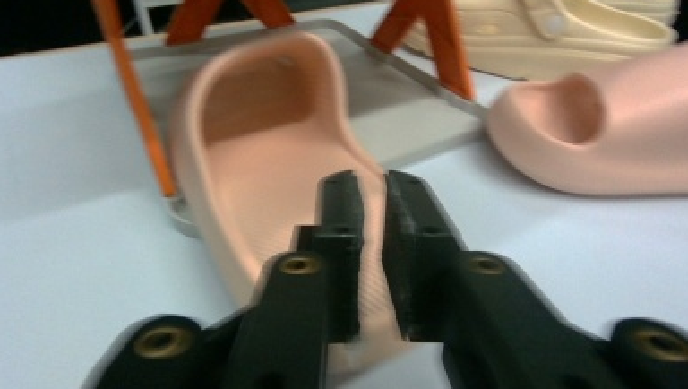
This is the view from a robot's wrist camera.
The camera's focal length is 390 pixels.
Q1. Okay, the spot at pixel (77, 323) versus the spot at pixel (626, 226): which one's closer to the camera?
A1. The spot at pixel (77, 323).

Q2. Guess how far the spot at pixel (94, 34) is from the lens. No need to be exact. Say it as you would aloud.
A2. One hundred forty-seven centimetres.

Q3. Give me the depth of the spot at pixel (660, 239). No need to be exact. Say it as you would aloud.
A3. Twenty-three centimetres.

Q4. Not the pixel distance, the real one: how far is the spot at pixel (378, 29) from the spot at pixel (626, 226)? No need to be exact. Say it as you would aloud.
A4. Twenty-seven centimetres.

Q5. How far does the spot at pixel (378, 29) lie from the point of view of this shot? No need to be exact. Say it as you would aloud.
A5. Thirty-eight centimetres.

